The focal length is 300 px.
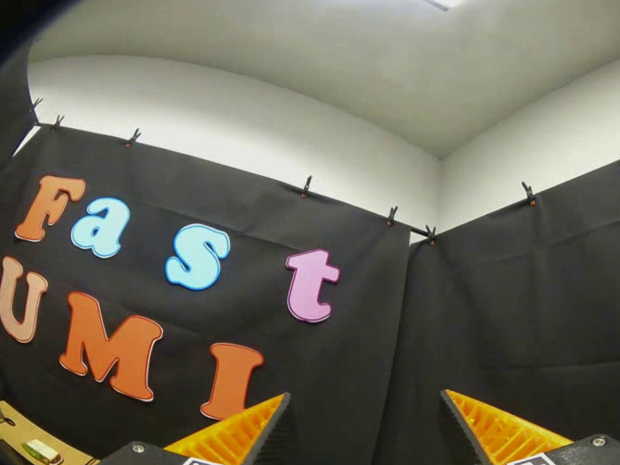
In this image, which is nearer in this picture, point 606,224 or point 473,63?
point 606,224

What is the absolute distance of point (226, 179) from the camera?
111.7cm

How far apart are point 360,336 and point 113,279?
860 mm

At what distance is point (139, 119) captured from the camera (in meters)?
2.162

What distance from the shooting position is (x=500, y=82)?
1731 mm

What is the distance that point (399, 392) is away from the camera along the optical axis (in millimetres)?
816

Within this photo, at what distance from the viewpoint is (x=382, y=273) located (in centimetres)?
105.9

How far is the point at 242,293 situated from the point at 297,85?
2.473 metres

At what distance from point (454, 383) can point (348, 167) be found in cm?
221.1

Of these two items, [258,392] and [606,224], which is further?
[258,392]

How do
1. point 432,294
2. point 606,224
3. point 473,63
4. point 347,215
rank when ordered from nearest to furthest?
point 606,224 < point 432,294 < point 347,215 < point 473,63

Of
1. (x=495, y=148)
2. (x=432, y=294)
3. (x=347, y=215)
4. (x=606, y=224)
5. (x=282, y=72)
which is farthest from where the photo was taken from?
(x=282, y=72)

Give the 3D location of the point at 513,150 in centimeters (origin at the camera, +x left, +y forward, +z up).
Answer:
(-148.3, 178.0, 76.6)

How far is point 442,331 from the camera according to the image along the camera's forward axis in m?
0.817

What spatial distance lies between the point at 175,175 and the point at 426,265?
105.8cm

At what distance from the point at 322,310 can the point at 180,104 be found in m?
2.472

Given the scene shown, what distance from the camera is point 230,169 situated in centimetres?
115.4

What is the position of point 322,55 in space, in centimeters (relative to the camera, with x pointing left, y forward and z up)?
(-1.3, 213.8, 174.1)

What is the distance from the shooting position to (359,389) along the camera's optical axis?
828 mm

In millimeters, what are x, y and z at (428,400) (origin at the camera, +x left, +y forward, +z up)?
(-337, 700, -569)

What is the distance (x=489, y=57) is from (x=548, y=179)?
118.1 centimetres

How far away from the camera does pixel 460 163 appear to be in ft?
8.073

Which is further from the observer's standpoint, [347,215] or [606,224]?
[347,215]
